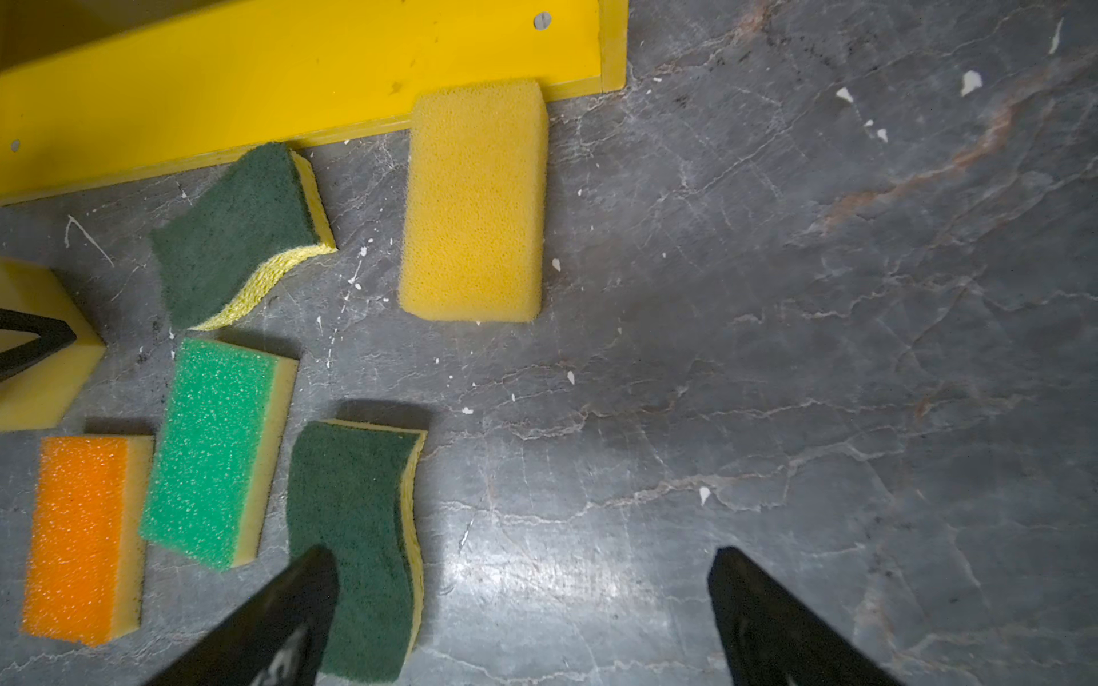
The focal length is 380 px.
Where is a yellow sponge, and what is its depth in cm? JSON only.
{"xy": [474, 222], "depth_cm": 19.2}
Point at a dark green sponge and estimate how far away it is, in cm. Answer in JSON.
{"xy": [253, 227], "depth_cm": 22.7}
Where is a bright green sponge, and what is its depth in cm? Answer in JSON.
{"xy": [234, 384], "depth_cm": 22.3}
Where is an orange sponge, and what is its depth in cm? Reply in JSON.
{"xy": [86, 567], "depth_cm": 23.8}
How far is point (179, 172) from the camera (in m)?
0.28
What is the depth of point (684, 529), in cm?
18.0
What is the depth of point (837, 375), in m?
0.17
